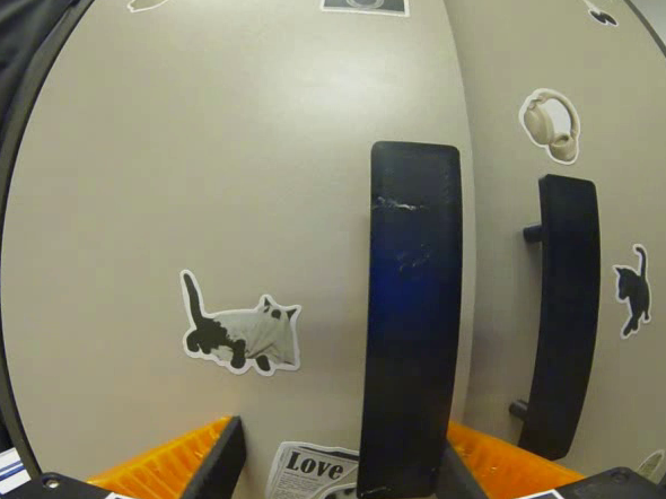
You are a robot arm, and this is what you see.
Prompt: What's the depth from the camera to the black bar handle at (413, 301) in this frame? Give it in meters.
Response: About 0.11 meters

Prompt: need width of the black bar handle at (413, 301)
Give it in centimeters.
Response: About 3 centimeters

